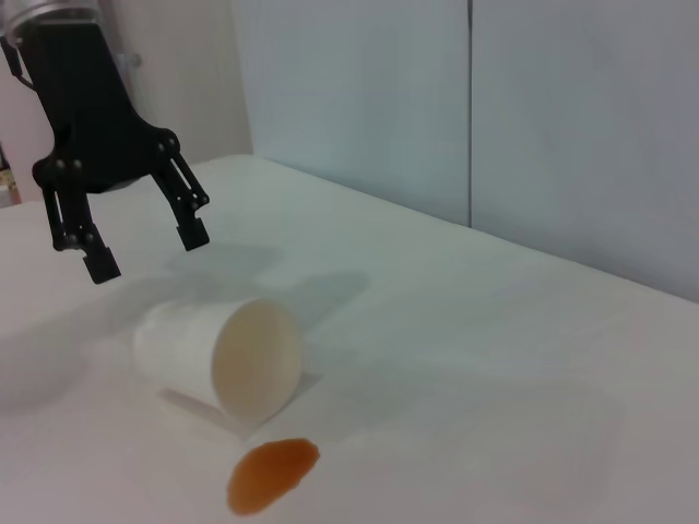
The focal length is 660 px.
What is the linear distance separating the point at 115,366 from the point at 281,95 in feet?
1.488

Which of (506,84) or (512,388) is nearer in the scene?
(512,388)

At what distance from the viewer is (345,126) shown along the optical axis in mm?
730

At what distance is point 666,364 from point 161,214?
54.0 centimetres

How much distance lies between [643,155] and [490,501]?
0.283m

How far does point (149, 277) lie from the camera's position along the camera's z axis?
0.586 metres

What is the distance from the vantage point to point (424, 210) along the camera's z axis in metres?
0.680

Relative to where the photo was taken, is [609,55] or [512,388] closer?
[512,388]

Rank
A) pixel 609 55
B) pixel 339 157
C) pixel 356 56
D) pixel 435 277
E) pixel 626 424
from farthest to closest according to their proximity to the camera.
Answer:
pixel 339 157, pixel 356 56, pixel 435 277, pixel 609 55, pixel 626 424

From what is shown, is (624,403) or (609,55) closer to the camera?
(624,403)

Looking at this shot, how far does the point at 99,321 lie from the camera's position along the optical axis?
517 millimetres

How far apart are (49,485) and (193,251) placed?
12.29 inches

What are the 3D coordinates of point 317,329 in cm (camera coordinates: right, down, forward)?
(-2.9, 4.8, 48.3)

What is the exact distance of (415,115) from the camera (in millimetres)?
639

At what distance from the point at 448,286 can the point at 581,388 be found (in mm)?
156

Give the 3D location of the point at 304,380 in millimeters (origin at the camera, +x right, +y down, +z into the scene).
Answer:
(-34, 74, 422)

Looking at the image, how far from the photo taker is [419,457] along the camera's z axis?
1.147ft

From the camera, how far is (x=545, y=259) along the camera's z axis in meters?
0.558

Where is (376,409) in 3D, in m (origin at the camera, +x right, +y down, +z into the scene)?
(0.011, 0.086, 0.389)

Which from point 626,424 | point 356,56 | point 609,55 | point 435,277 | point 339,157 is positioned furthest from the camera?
point 339,157

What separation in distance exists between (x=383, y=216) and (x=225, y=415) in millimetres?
357

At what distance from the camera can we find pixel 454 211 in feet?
2.116

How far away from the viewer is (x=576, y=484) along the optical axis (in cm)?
32.5
